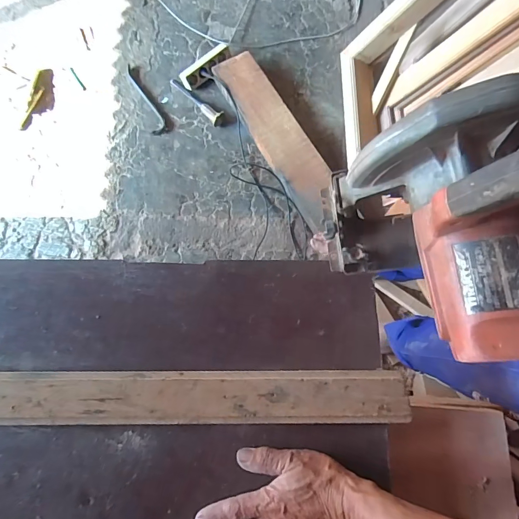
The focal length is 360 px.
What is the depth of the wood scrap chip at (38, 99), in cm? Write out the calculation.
Endpoints: (42, 69), (24, 130)
Actual span ≈ 22.5 cm
Apparent span = sqrt((42 - 24)^2 + (130 - 69)^2) = 64 px
Distance from the camera = focal length * actual span / apparent span = 360 * 22.5 / 64 = 126.6 cm
